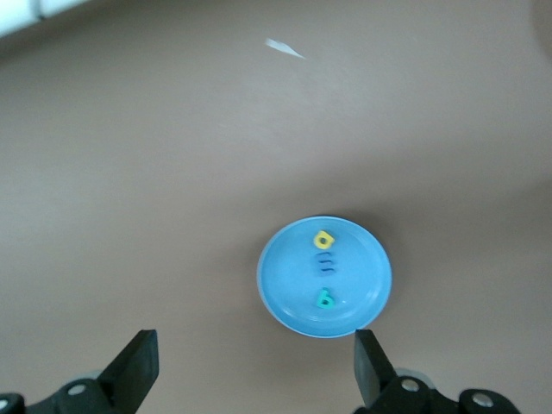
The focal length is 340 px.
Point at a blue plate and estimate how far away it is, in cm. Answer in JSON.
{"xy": [324, 269], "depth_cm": 51.3}
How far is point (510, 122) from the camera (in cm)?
44.6
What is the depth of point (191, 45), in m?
0.465
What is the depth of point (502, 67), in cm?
43.2
